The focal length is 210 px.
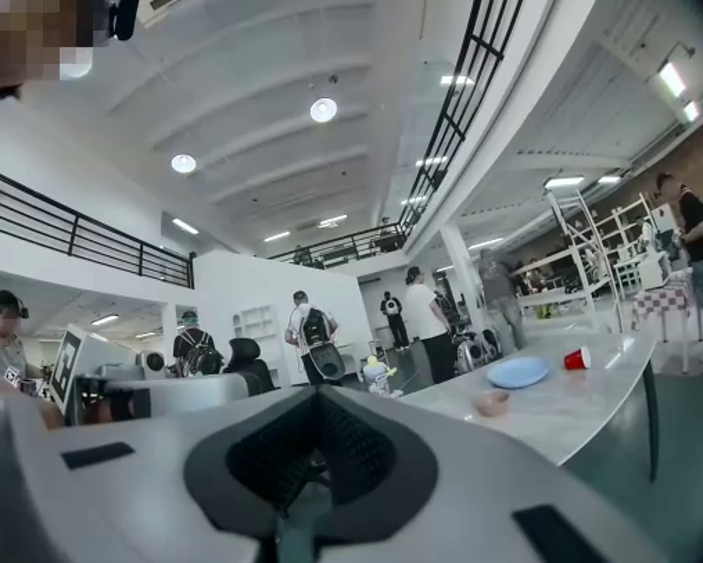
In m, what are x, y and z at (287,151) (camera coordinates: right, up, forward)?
(-1.639, 3.529, 4.944)

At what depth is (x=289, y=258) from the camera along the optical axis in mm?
6287

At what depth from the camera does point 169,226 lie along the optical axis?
16.026ft

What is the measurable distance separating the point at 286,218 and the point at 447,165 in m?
5.984

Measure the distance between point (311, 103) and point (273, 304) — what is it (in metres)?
4.657

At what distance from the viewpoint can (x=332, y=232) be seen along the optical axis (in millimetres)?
8664

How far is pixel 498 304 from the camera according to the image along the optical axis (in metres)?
2.261

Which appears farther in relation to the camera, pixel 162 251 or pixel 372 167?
pixel 372 167

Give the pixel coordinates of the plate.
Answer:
(519, 372)

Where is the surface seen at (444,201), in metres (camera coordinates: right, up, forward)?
(1.586, 1.330, 3.328)

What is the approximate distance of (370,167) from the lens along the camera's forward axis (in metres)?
6.351

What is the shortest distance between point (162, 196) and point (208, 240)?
240.9 cm

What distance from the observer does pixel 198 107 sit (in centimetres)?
287.6

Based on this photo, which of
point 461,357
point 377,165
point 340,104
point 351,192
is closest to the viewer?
point 461,357

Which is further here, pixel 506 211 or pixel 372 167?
pixel 372 167

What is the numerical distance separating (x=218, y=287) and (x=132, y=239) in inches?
82.43

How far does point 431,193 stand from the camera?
13.333 ft

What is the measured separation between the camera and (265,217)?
705.5cm
